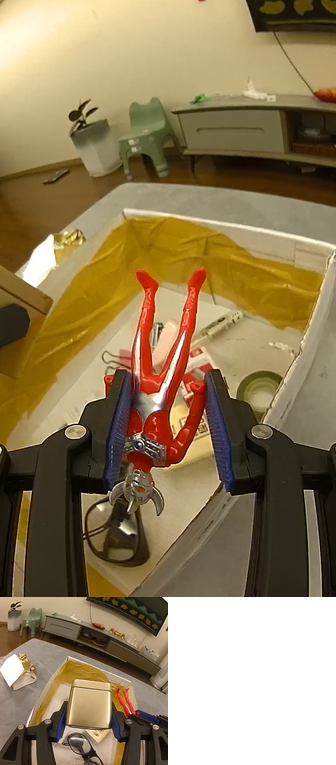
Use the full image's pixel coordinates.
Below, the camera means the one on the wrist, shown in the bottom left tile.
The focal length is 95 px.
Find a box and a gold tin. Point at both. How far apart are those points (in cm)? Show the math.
Box: pixel (45, 688), depth ≈ 17.0 cm
Gold tin: pixel (89, 703), depth ≈ 9.1 cm
Difference in the image plane ≈ 8.5 cm
Depth difference = 17.0 − 9.1 = 7.9 cm
Straight-line distance = √(difference in the image plane² + depth difference²) = √(8.5² + 7.9²) = 11.6 cm
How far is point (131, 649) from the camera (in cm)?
137.7
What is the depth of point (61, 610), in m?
1.370
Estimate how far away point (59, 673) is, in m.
0.243
